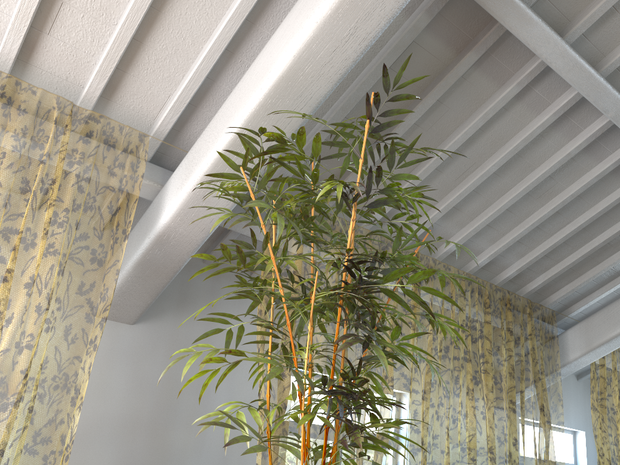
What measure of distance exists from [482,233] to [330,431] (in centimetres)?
469

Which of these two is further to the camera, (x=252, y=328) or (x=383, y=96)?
(x=252, y=328)

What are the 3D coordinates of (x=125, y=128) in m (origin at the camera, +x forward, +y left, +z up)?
(9.67, 3.24, 1.84)

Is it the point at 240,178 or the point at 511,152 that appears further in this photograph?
the point at 511,152

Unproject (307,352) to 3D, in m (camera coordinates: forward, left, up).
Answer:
(1.92, 0.01, -0.42)

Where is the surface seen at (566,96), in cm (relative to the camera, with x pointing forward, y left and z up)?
(361, -168, 89)

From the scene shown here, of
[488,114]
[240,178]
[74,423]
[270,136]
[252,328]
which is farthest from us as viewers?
[74,423]

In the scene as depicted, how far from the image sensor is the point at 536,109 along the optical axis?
3692mm

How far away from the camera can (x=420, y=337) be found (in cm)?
908

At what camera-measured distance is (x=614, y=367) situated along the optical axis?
15167mm

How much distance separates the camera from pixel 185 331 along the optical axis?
3978 mm

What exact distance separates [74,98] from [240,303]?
196 cm

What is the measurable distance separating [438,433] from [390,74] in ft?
20.7

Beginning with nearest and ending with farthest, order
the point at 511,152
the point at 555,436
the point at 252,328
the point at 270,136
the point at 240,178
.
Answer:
the point at 270,136, the point at 240,178, the point at 511,152, the point at 252,328, the point at 555,436

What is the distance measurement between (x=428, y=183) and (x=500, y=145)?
563mm

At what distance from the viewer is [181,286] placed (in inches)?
159

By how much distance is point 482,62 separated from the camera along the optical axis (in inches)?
131

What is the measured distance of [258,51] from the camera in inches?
120

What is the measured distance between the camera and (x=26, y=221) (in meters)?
9.21

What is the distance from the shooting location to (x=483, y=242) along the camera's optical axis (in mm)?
4700

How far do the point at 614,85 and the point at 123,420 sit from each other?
12.9 ft

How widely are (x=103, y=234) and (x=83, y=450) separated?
6.60 metres

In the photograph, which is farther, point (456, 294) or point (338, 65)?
point (456, 294)
